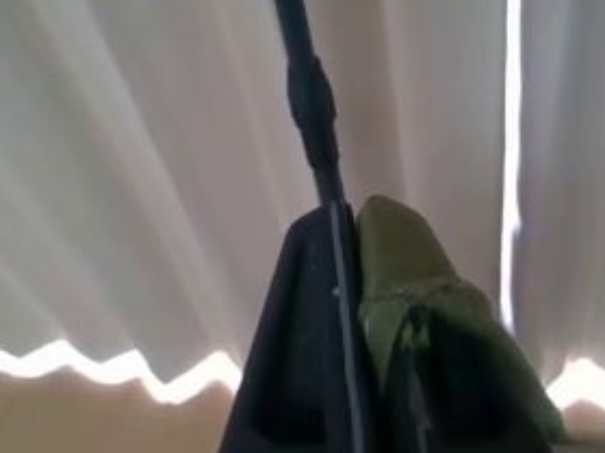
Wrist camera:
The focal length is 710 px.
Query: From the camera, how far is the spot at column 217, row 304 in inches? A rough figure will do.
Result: It's roughly 44 in from the lens.
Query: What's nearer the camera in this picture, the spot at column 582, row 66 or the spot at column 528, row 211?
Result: the spot at column 582, row 66
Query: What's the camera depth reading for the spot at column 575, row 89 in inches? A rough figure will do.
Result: 28 in from the camera.
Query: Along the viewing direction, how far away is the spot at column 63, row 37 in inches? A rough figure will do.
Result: Estimated at 29 in.
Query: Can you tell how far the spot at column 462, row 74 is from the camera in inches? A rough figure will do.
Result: Maybe 29 in.
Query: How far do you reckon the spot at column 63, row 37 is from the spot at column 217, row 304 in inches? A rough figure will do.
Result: approx 20 in
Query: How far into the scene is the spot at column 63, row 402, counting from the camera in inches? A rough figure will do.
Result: About 55 in.
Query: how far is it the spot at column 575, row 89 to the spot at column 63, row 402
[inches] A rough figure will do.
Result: Roughly 44 in in a straight line.
